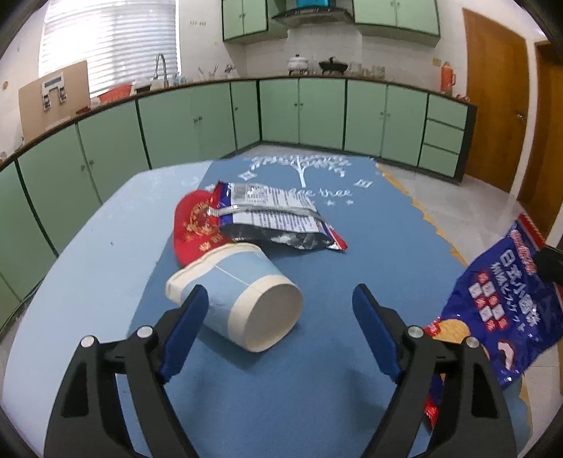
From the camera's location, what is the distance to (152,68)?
1368 mm

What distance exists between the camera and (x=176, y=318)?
0.079 meters

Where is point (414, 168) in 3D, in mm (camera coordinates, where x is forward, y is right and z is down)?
(1700, 1215, -555)

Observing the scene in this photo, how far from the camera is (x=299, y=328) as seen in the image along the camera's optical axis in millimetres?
148

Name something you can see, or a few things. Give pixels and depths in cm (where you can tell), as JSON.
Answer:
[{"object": "blue mat", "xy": [369, 255], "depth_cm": 20.6}, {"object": "table", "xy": [99, 255], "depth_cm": 21.3}, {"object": "wooden door", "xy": [495, 118]}, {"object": "red wrapper", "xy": [196, 225], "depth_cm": 20.9}, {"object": "silver snack bag", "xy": [276, 218], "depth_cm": 20.2}, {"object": "light blue paper cup", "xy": [239, 294], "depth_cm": 11.7}]

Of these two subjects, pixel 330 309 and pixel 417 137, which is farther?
pixel 417 137

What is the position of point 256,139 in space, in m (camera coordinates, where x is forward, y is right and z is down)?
(2.304, -0.276, -0.989)

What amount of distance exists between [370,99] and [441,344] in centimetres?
203.3

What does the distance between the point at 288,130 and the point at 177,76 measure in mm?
1315

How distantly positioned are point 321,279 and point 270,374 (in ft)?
0.300

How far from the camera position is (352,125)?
1.802 m

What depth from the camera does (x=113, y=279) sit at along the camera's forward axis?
7.17 inches

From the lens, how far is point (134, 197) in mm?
334

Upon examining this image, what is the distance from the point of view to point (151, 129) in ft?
3.935

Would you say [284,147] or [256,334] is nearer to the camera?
[256,334]

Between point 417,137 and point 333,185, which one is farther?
point 417,137

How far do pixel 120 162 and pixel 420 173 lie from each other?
2.360 meters

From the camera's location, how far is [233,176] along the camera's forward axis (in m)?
0.366
